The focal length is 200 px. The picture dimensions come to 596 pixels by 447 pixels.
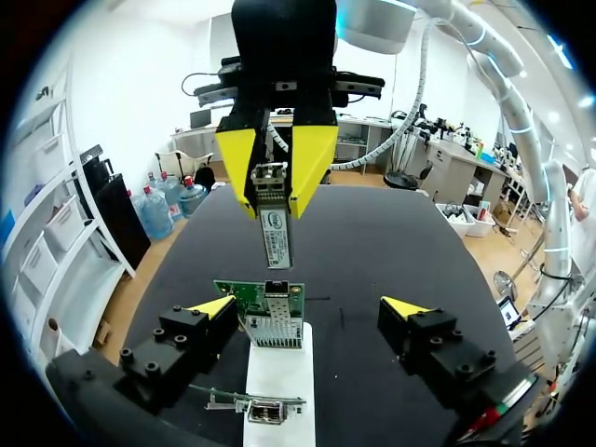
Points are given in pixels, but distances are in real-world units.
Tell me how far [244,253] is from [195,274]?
0.103m

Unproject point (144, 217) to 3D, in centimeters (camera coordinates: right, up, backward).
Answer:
(-140.6, 9.0, -126.4)

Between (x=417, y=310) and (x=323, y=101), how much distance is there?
12.3 cm

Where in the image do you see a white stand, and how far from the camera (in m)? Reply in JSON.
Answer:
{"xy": [280, 368], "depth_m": 0.194}

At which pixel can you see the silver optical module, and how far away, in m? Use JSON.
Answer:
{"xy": [275, 219], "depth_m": 0.086}

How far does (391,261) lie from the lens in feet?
1.126

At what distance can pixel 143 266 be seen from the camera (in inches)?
45.50

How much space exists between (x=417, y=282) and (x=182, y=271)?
0.430m

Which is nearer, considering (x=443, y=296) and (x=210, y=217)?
(x=443, y=296)

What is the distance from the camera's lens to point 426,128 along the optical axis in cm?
153.1

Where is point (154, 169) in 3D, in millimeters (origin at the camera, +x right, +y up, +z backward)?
(-1828, 691, -1736)

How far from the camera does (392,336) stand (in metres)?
0.081

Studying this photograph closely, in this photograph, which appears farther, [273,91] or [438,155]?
[438,155]

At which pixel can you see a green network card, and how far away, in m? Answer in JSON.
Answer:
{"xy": [252, 298], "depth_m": 0.138}

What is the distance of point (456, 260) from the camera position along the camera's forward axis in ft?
1.106

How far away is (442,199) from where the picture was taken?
158.4cm

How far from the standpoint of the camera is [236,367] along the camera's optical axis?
192mm

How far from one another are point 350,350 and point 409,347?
7.49 inches

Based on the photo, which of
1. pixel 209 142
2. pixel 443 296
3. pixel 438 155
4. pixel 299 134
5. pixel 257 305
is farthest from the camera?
pixel 209 142

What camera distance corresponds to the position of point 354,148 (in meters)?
2.602
